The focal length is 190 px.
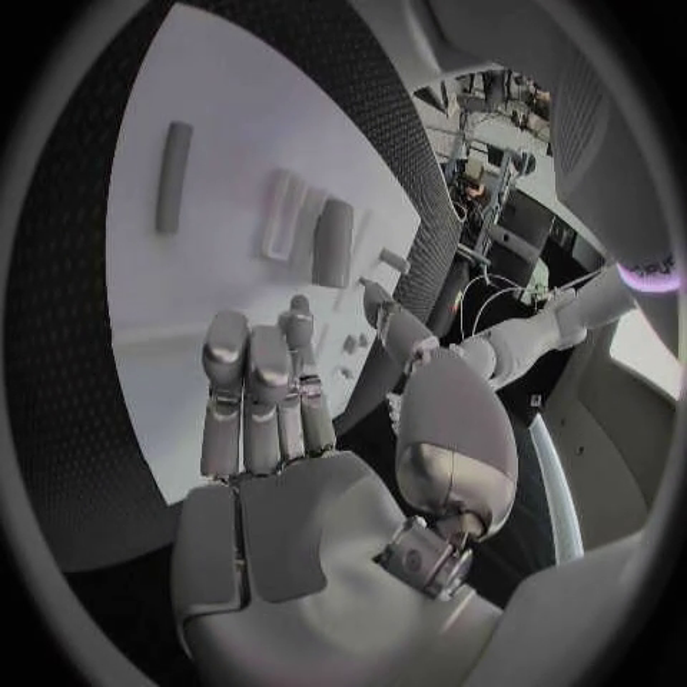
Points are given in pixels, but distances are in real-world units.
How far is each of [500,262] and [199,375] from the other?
1472mm

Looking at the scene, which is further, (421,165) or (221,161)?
(421,165)

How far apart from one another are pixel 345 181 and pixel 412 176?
15.0cm

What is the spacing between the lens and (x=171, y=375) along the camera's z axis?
12.2cm

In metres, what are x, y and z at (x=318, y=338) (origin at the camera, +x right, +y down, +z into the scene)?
(-0.025, -0.004, 0.243)

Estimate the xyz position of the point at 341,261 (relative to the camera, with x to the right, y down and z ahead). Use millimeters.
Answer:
(2, -55, 156)

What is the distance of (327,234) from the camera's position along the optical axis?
0.144 meters

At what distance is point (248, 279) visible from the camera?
0.143 metres

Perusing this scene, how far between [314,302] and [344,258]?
0.066m

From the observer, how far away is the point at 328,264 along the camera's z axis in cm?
15.4

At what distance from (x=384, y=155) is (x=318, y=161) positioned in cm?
10.2

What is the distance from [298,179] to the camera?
131mm

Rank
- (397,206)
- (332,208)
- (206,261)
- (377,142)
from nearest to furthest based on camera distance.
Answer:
(206,261) < (332,208) < (377,142) < (397,206)

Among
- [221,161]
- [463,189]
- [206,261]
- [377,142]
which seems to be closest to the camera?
[221,161]

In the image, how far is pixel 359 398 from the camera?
1.658 ft

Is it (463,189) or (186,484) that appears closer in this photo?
(186,484)

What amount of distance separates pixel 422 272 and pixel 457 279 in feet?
4.024

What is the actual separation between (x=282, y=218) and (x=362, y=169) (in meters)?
0.102

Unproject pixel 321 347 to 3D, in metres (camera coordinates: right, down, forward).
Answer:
(-0.023, 0.005, 0.259)

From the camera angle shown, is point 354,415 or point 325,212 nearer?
point 325,212

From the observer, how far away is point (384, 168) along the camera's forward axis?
186mm

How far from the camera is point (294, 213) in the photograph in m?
0.139

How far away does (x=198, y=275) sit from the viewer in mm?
111
